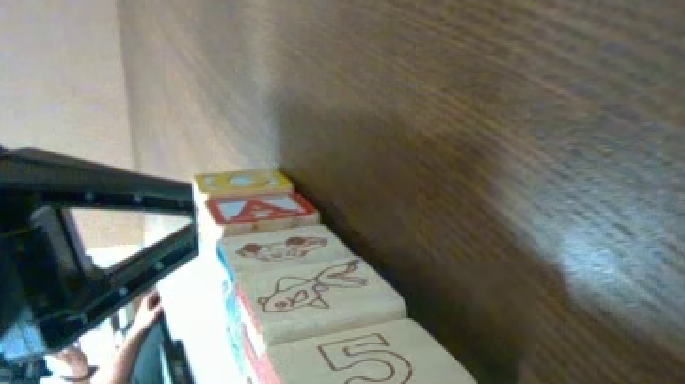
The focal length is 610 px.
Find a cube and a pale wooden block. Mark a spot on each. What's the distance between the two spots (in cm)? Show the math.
Cube: at (360, 381), depth ≈ 10.5 cm
Pale wooden block: at (313, 298), depth ≈ 13.0 cm
Offset in the image plane ≈ 1.7 cm
Depth offset = 13.0 - 10.5 = 2.5 cm
Distance = √(offset in the image plane² + depth offset²) = √(1.7² + 2.5²) = 3.0 cm
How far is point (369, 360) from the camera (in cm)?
11.1
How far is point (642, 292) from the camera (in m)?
0.080
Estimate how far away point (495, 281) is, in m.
0.111
